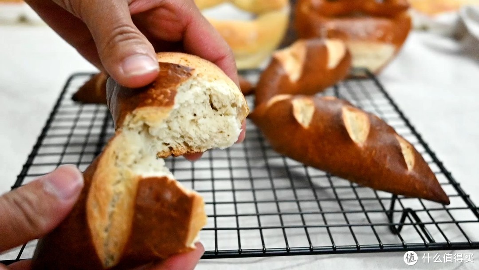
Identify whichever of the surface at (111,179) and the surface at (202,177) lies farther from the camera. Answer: the surface at (202,177)
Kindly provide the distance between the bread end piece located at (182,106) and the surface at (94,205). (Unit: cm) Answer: roughly 5.2 centimeters
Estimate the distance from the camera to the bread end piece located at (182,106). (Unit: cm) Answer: roughly 21.0 centimeters
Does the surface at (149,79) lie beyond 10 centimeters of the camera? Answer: yes
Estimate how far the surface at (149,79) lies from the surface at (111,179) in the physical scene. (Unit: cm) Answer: roughly 4.2 centimeters
